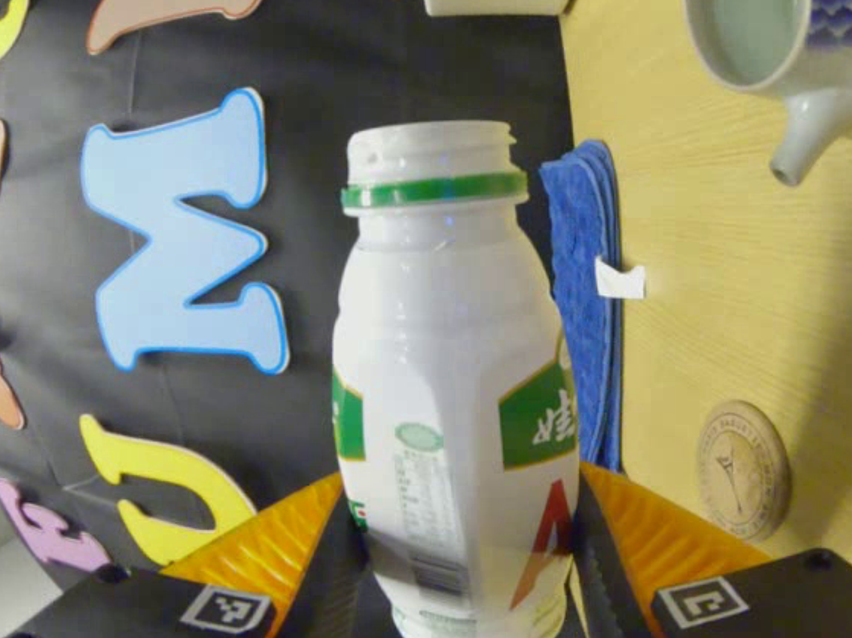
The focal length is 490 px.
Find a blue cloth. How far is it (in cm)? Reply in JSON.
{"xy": [581, 180], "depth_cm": 43.5}
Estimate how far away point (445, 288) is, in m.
0.090
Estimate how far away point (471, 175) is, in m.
0.090
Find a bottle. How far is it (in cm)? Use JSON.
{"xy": [451, 363], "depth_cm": 8.8}
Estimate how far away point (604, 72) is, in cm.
39.2
